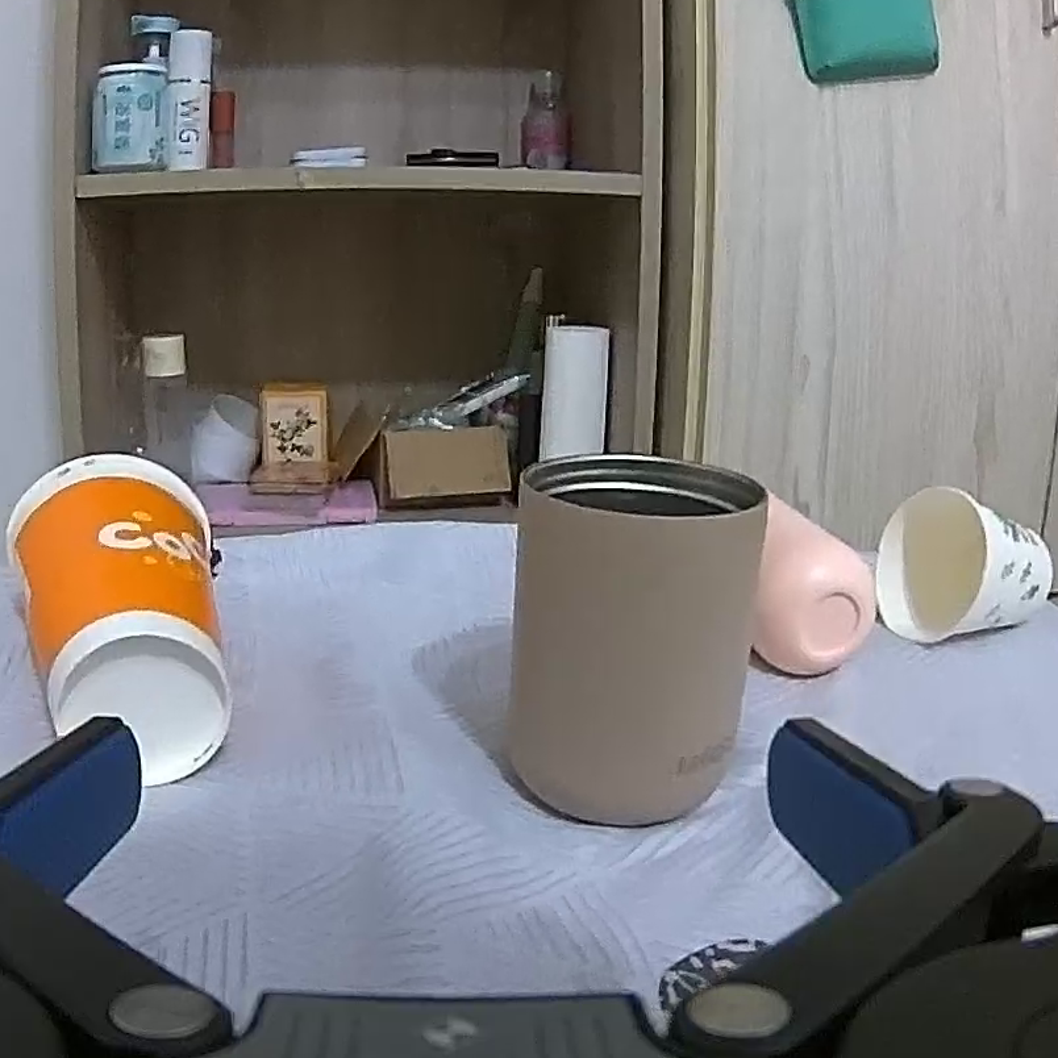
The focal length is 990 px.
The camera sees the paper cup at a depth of 311 mm.
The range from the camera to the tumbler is 274 mm.
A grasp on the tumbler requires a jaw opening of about 72 mm.
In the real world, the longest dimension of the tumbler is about 119 mm.
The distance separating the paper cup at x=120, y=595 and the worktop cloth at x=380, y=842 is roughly 116 mm.
